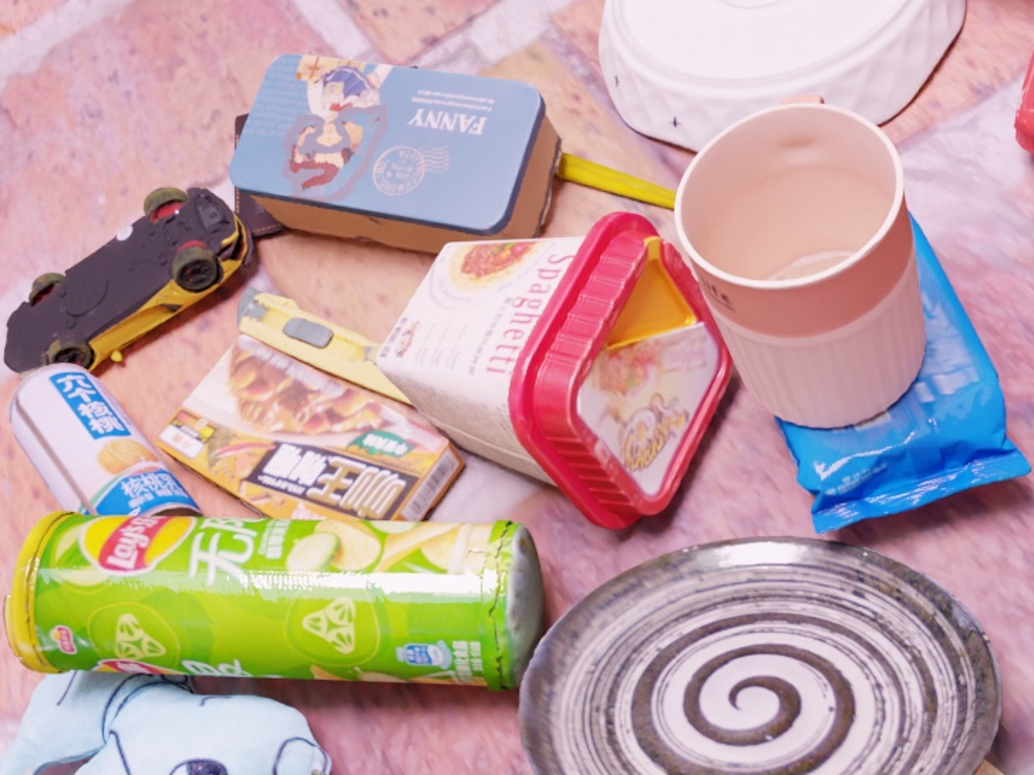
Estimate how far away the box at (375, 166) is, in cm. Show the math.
Edge pixels: (239, 134), (554, 179)
Real span across the view ≈ 17.1 cm
Span in pixels = √((554 − 239)² + (179 − 134)²) = 318 px
Focal length ≈ 1310 px
Depth = focal length × real span ÷ span in pixels = 1310 × 17.1 ÷ 318 = 70.4 cm
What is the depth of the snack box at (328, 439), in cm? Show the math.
Edge pixels: (188, 396), (434, 505)
Real span across the view ≈ 13.4 cm
Span in pixels = √((434 − 188)² + (505 − 396)²) = 269 px
Depth = focal length × real span ÷ span in pixels = 1310 × 13.4 ÷ 269 = 65.3 cm
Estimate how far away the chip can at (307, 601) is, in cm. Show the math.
Edge pixels: (7, 594), (546, 608)
Real span across the view ≈ 23.1 cm
Span in pixels = √((546 − 7)² + (608 − 594)²) = 539 px
Depth = focal length × real span ÷ span in pixels = 1310 × 23.1 ÷ 539 = 56.1 cm
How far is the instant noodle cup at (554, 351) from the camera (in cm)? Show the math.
Edge pixels: (433, 261), (711, 421)
Real span across the view ≈ 14.6 cm
Span in pixels = √((711 − 433)² + (421 − 261)²) = 321 px
Depth = focal length × real span ÷ span in pixels = 1310 × 14.6 ÷ 321 = 59.6 cm
